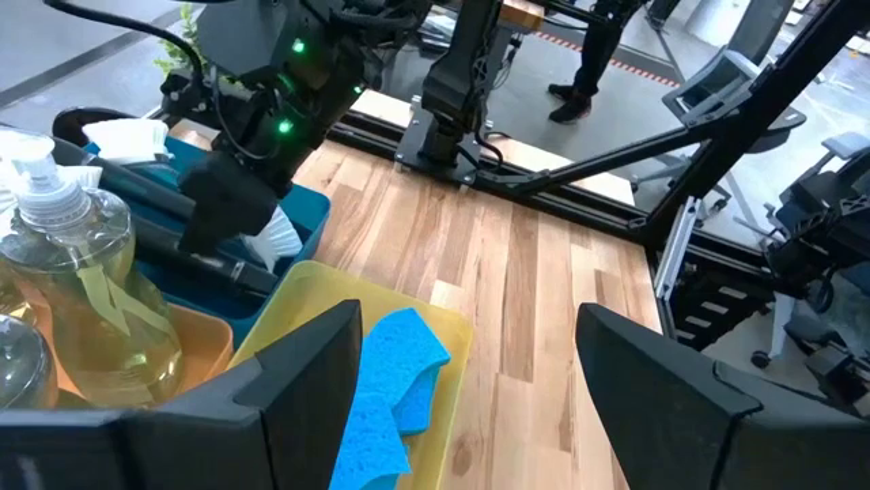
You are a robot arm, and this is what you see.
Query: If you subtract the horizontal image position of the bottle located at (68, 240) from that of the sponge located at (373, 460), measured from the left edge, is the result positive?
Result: Yes
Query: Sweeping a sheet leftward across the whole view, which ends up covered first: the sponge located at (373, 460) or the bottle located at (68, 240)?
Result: The sponge
